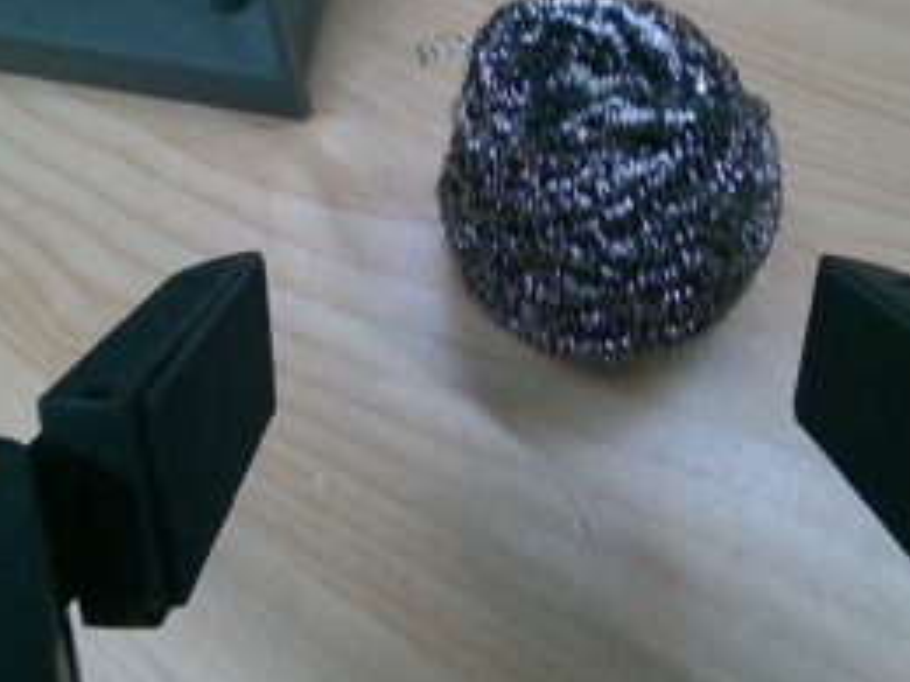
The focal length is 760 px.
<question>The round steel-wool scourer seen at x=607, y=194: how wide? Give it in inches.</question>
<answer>2.2 in wide.</answer>
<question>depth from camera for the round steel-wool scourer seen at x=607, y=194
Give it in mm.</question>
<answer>Looks like 114 mm.</answer>
